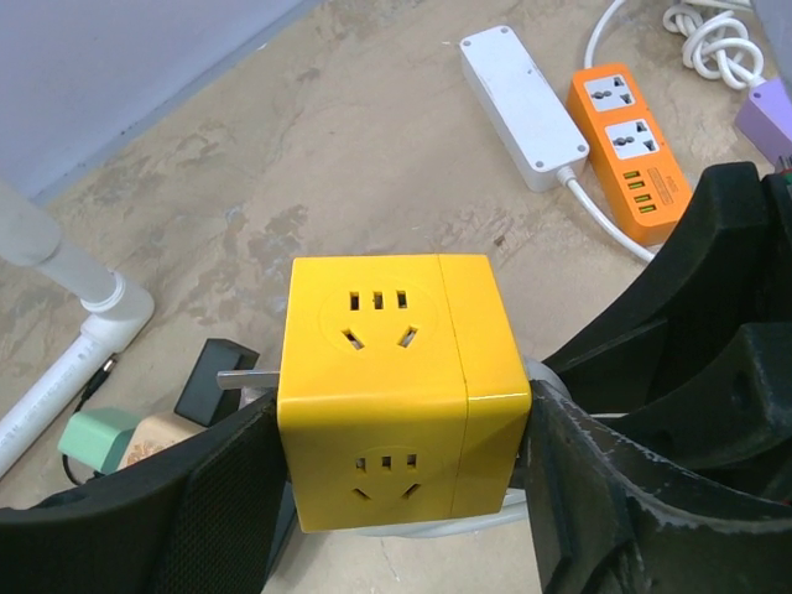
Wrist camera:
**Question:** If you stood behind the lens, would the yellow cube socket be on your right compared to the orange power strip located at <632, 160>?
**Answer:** No.

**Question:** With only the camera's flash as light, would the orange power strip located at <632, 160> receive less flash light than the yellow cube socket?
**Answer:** Yes.

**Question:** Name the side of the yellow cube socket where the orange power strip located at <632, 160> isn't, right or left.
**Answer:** Left.

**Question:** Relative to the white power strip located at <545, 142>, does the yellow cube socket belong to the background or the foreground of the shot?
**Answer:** The foreground.

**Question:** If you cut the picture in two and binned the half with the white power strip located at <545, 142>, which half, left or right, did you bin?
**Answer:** Right.

